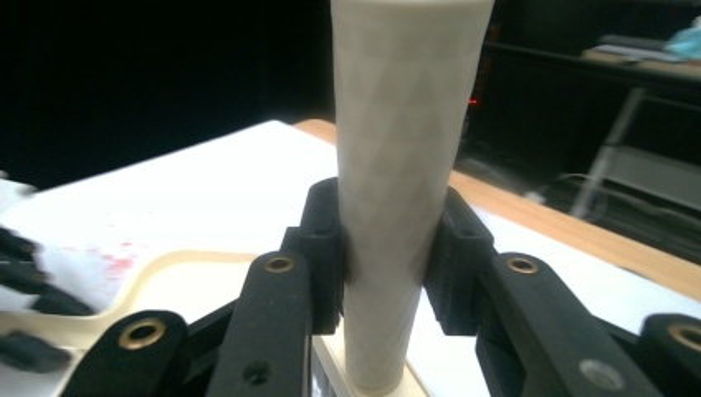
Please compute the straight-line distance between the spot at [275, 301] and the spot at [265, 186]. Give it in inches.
16 inches.

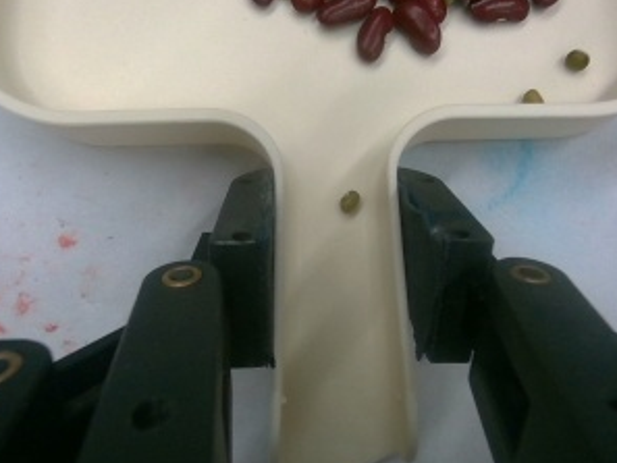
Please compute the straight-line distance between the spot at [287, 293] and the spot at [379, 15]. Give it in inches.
3 inches.

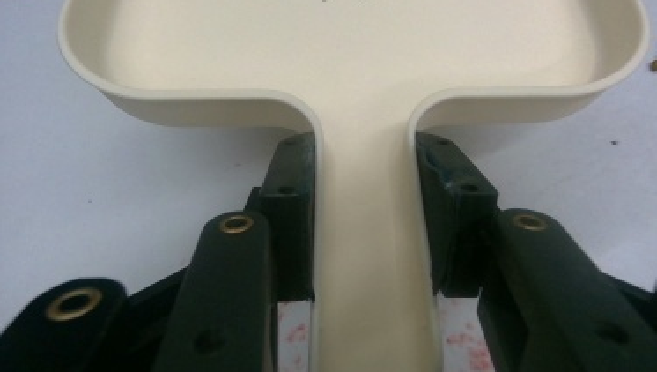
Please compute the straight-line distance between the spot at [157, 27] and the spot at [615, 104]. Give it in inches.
8 inches.

